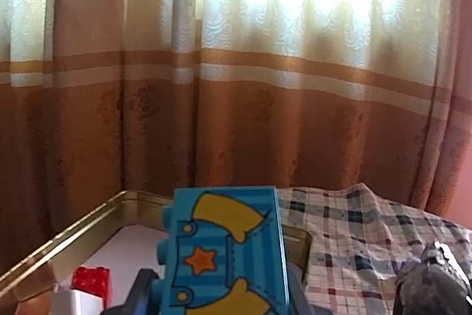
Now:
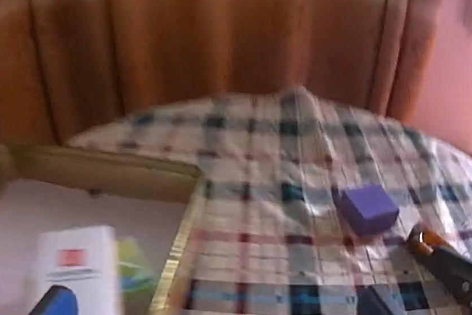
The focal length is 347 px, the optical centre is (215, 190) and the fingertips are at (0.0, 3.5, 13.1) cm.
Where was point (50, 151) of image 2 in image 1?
[163, 204]
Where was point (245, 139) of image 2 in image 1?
[322, 221]
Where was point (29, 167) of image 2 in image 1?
[145, 214]
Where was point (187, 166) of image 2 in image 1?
[300, 231]
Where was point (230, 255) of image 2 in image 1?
[322, 302]
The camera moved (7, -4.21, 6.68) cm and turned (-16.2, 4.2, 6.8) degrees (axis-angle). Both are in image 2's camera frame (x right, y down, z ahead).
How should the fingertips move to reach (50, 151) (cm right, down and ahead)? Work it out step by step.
Match in image 1: (163, 204)
Lens distortion: too large to triangulate
Estimated depth ≈ 26.8 cm
Right of the camera ≈ -13.9 cm
Down from the camera ≈ -3.3 cm
Offset = (right, down, depth) − fingertips = (-13.9, -3.3, 26.8) − (0.0, 3.5, 13.1) = (-13.9, -6.8, 13.7) cm
Would the fingertips close on that exact spot? no
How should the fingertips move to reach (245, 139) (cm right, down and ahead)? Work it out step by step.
Match in image 1: (322, 221)
Lens distortion: too large to triangulate
Estimated depth ≈ 36.2 cm
Right of the camera = (x − centre x) × depth / focal length = (245 − 215) × 36.2 / 347 = 3.1 cm
Down from the camera = (y − centre y) × depth / focal length = (139 − 190) × 36.2 / 347 = -5.3 cm
Offset = (right, down, depth) − fingertips = (3.1, -5.3, 36.2) − (0.0, 3.5, 13.1) = (3.1, -8.8, 23.1) cm
Would the fingertips close on that exact spot? no
